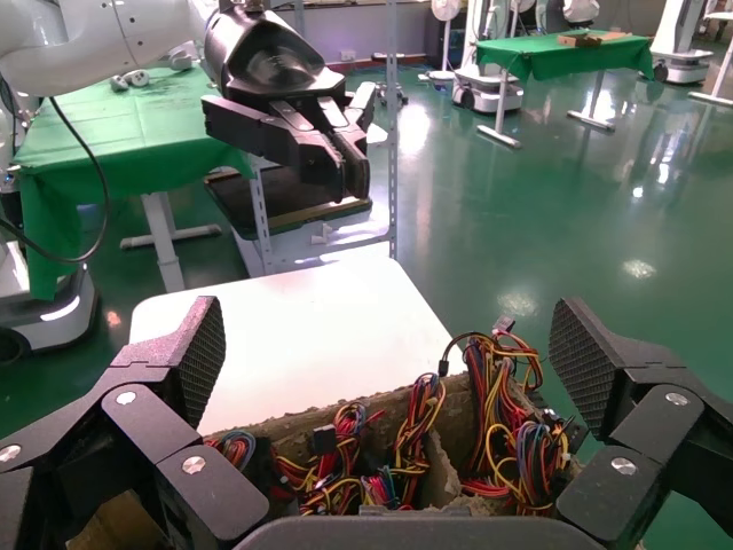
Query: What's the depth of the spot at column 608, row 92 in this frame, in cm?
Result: around 503.3 cm
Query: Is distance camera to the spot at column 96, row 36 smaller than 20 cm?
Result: no
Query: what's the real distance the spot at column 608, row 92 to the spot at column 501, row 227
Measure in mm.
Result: around 3206 mm
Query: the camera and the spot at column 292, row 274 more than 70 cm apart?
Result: yes
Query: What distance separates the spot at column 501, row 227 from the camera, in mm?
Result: around 2784 mm
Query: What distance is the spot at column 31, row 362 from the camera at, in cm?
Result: around 190.6 cm
